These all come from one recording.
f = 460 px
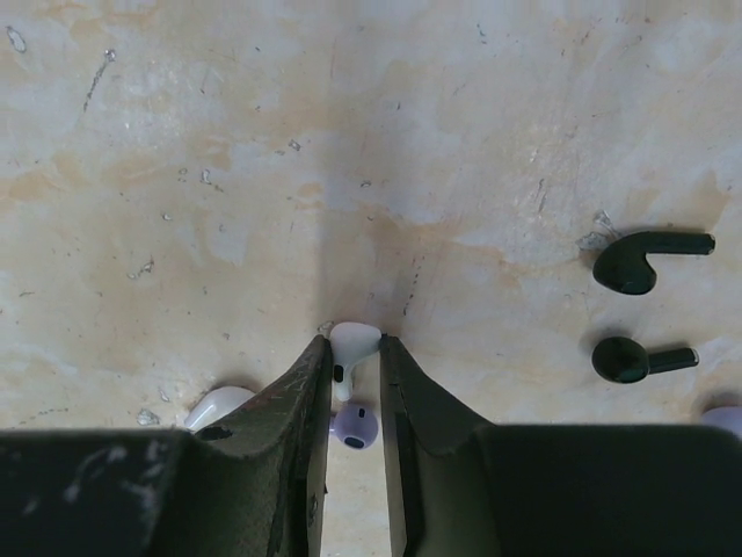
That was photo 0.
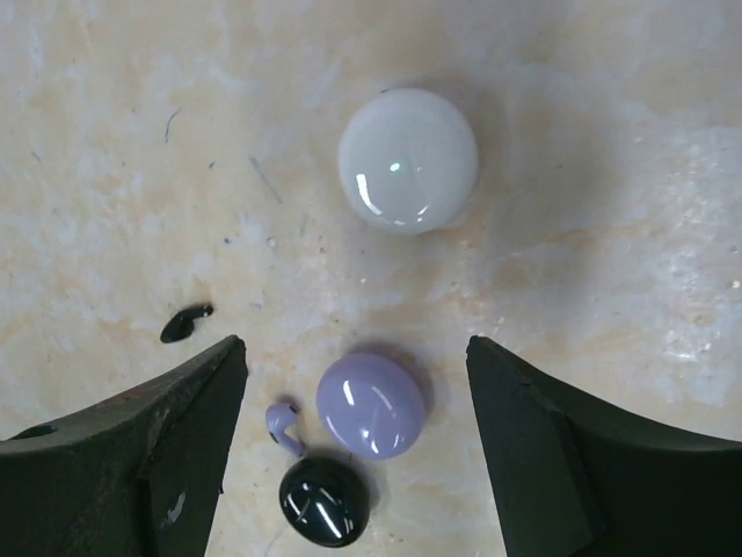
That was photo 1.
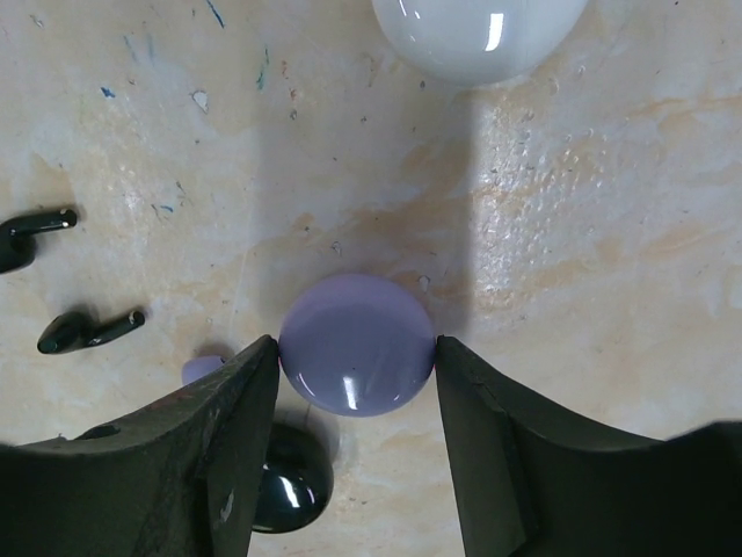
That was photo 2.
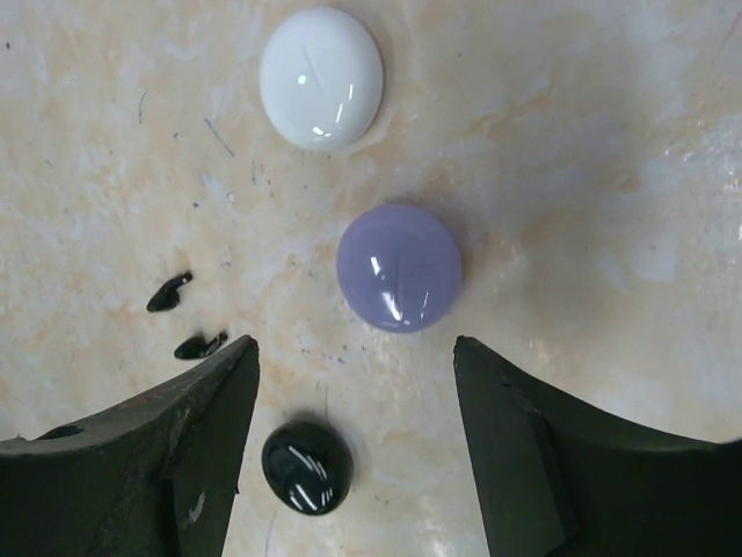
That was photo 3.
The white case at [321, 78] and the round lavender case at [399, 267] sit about 7.2 centimetres from each other.
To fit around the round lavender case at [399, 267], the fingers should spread 4.8 centimetres.
